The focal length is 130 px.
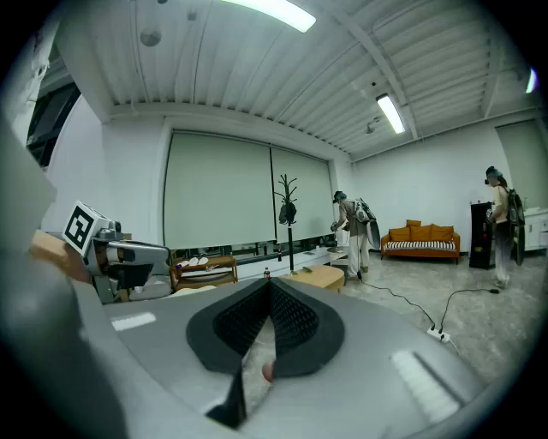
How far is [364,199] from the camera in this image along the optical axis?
329.9cm

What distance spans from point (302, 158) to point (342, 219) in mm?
1661

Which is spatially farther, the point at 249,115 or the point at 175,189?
the point at 249,115

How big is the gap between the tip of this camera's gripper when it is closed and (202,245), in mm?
1930

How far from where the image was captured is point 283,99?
5.407ft

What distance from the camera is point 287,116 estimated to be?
201.9 cm

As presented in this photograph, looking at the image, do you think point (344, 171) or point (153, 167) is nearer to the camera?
point (153, 167)

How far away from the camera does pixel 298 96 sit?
1.545m

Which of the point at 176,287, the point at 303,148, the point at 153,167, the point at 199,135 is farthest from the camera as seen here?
the point at 303,148

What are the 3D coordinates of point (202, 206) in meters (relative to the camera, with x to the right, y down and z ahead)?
(-0.996, -0.110, 1.775)

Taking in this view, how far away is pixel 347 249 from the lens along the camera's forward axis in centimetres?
225.8

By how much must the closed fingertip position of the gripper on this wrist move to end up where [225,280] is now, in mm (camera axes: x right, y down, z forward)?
(-509, 716, 1244)

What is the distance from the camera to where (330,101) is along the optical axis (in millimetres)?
1616

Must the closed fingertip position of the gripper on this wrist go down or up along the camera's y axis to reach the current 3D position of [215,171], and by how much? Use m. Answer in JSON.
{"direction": "up", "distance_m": 0.709}

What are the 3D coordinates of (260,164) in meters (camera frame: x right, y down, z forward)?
(-0.182, -0.908, 2.292)

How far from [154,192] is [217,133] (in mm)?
1386

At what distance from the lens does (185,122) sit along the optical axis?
5.048 feet

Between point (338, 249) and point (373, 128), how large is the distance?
236.0 centimetres

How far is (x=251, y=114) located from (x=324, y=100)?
125.4cm

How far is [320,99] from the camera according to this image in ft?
5.257

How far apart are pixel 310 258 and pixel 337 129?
9.007ft

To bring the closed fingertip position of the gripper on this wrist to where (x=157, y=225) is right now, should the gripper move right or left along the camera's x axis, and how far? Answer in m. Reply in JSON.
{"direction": "left", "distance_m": 1.394}

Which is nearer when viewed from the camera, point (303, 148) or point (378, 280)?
point (378, 280)

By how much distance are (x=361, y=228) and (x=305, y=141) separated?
2034 mm

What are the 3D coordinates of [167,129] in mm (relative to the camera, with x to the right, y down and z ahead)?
(-1493, -1213, 1385)

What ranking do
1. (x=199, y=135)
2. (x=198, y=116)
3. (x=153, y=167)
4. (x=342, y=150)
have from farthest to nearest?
1. (x=342, y=150)
2. (x=199, y=135)
3. (x=198, y=116)
4. (x=153, y=167)

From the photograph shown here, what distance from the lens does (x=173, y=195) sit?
1584 mm
